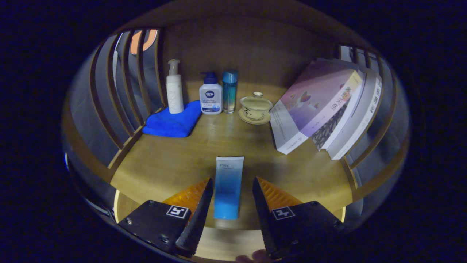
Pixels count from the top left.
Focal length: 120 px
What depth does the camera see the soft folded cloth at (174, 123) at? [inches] About 9.7 inches.
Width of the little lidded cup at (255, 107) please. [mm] About 66 millimeters.
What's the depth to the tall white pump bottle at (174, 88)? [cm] About 26.4 centimeters.
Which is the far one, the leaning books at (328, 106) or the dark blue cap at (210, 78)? The dark blue cap.
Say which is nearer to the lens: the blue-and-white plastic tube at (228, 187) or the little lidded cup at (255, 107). The blue-and-white plastic tube.
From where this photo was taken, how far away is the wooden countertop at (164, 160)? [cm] About 19.0 centimeters.
